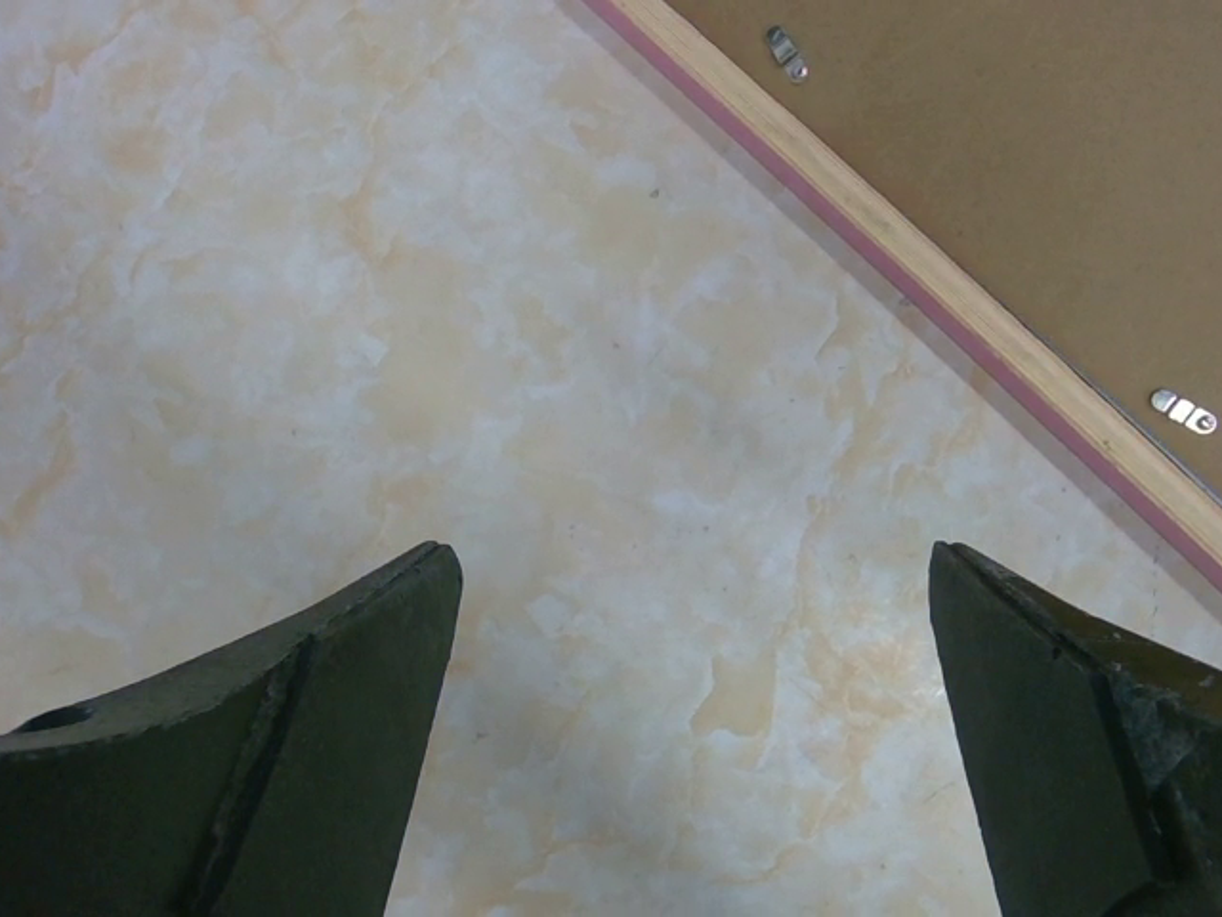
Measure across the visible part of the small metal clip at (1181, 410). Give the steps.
Actual size: about 2.5 cm
Edges: (1154, 395), (1214, 429)
Size in pixels = sqrt((1214 - 1154)^2 + (429 - 395)^2) = 69 px
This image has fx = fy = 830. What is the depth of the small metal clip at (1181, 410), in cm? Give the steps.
Distance = focal length * actual size / size in pixels = 830 * 2.5 / 69 = 30.1 cm
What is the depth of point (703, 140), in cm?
33.3
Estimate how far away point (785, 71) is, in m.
0.331
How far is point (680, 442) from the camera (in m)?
0.324
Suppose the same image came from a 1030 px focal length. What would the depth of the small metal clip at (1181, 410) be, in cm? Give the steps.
Distance = focal length * actual size / size in pixels = 1030 * 2.5 / 69 = 37.3 cm
